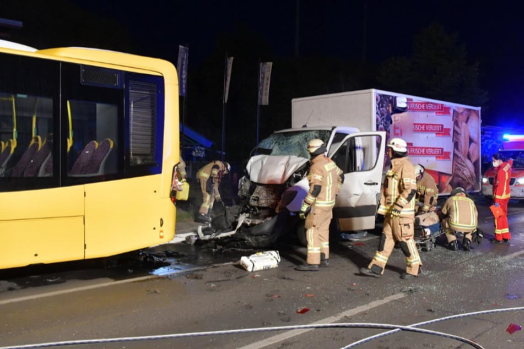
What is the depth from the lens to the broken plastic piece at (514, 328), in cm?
496.1
